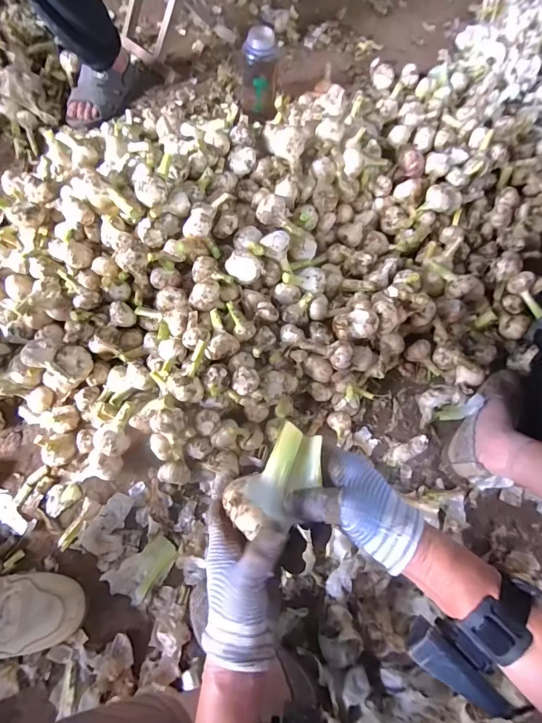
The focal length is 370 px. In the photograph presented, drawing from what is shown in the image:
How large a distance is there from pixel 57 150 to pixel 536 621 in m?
1.069

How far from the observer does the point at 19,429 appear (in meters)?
0.683

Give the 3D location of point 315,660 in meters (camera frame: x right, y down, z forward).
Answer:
(0.064, 0.434, 0.531)

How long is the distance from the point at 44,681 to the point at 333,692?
422mm

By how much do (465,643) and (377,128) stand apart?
97.3cm

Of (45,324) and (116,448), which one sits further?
(45,324)

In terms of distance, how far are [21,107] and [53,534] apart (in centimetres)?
103.7

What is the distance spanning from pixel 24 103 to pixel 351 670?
1398mm

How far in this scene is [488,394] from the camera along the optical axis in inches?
26.34

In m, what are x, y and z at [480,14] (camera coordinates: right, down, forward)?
(0.695, -1.147, 1.210)

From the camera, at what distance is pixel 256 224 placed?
75.8 centimetres

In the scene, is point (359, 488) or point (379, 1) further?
point (379, 1)

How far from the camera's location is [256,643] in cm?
28.3

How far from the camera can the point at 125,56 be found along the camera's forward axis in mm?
1005

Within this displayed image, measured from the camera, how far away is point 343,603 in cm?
56.6

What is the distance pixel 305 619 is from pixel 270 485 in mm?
387

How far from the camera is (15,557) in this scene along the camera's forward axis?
601 millimetres

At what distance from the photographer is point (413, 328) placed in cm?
71.8

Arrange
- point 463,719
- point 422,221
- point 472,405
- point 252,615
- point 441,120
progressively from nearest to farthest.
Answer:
point 252,615 → point 463,719 → point 472,405 → point 422,221 → point 441,120

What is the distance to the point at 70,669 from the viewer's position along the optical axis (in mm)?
538

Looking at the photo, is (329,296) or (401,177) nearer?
(329,296)

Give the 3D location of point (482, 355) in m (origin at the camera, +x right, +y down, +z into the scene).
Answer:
(0.408, -0.011, 0.706)

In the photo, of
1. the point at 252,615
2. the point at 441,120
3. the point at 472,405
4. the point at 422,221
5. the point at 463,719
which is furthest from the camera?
the point at 441,120
